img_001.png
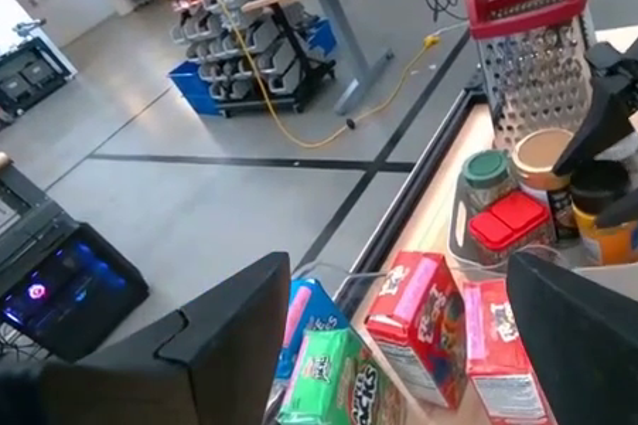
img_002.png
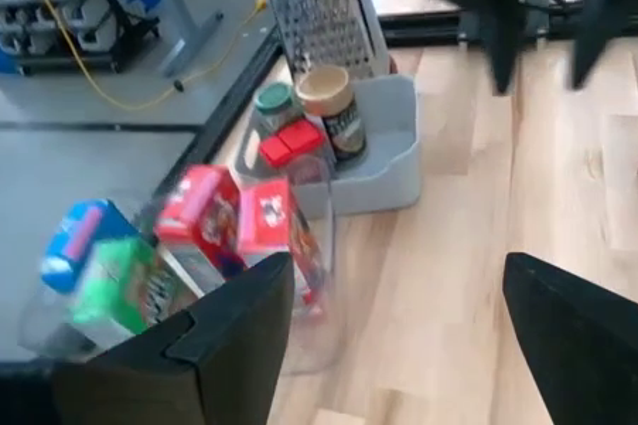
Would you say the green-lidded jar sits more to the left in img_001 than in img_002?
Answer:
no
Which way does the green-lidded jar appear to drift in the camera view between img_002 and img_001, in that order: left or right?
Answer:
right
